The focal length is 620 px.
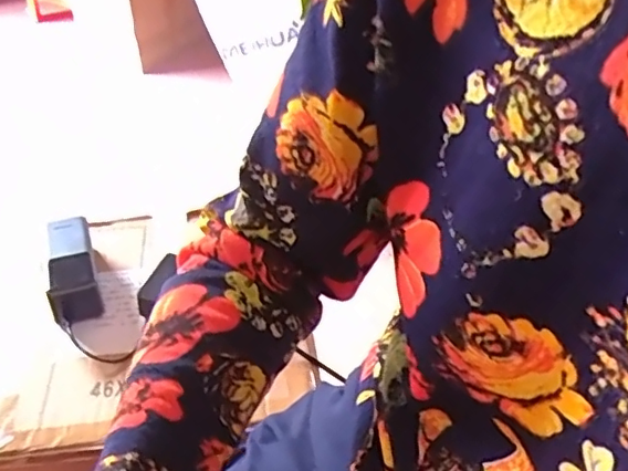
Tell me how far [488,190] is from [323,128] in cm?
9.0

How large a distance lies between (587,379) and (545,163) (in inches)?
3.20

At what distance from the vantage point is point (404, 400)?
1.107 feet

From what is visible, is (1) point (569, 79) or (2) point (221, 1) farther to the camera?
(2) point (221, 1)

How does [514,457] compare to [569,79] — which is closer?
[569,79]

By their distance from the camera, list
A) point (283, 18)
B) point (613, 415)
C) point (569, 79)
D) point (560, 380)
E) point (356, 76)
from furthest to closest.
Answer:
point (283, 18)
point (356, 76)
point (560, 380)
point (613, 415)
point (569, 79)

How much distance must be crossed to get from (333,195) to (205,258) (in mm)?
81

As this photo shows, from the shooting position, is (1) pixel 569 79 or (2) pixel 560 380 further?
(2) pixel 560 380

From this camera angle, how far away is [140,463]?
24.7 cm

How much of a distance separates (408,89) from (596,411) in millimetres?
140

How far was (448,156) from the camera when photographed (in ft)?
0.828

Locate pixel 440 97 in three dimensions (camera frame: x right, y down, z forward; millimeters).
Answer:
(49, -53, 245)

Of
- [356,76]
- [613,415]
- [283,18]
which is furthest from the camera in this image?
[283,18]

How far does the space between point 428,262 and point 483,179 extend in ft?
0.173

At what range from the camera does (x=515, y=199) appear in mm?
217

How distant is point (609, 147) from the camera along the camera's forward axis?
186 mm

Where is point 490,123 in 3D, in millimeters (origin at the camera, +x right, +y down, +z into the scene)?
(62, -40, 223)

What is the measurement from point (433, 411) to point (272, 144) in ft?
0.511

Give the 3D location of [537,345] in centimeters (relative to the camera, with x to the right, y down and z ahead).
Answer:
(8.4, 4.1, 23.9)

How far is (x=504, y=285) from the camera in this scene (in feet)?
0.777

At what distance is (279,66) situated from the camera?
131.6cm

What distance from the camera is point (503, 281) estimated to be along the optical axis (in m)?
0.236

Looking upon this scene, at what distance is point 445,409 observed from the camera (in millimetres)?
309
